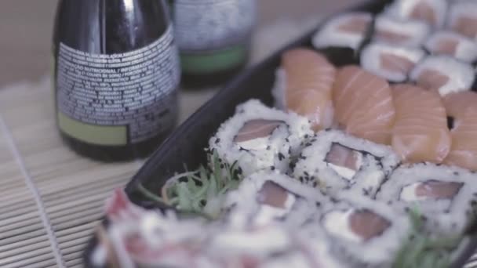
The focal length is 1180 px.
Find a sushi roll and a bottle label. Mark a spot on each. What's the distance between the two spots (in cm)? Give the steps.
Sushi roll: pixel (344, 164), depth ≈ 52.3 cm
Bottle label: pixel (118, 93), depth ≈ 55.0 cm
Gap in the image plane ≈ 10.8 cm
Depth gap = 55.0 - 52.3 = 2.7 cm
Straight-line distance = sqrt(gap in the image plane^2 + depth gap^2) = sqrt(10.8^2 + 2.7^2) = 11.1 cm
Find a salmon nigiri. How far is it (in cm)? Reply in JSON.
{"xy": [307, 85], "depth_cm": 56.8}
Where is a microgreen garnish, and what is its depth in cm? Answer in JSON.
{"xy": [199, 187], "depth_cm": 53.0}
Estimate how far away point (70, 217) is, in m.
0.561
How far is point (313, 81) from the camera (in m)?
0.571
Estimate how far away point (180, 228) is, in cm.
45.7
